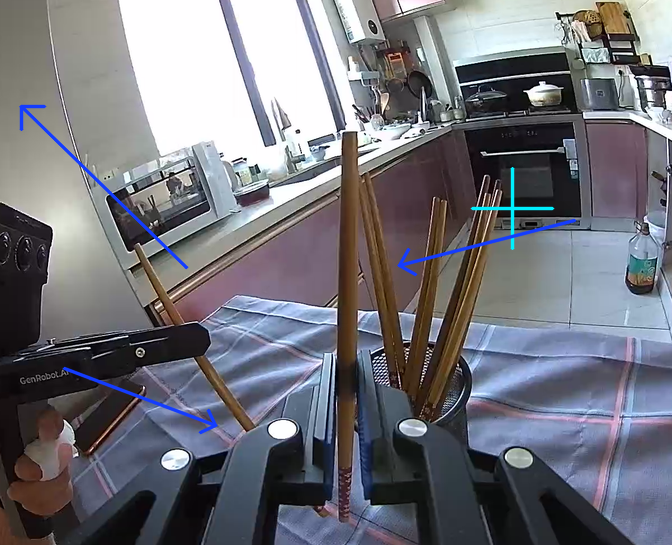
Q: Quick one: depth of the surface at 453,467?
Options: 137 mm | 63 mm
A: 63 mm
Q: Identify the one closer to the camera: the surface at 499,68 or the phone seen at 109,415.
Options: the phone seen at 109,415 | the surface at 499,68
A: the phone seen at 109,415
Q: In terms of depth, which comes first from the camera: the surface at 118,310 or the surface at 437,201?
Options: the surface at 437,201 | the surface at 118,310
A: the surface at 437,201
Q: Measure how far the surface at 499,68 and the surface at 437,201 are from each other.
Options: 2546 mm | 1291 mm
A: 2546 mm
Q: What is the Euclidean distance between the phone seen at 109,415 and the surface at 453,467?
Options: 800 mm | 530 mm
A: 530 mm
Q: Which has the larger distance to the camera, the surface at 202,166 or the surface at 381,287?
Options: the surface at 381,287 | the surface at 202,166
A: the surface at 202,166
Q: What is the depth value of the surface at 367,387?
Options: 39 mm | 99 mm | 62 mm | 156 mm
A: 99 mm
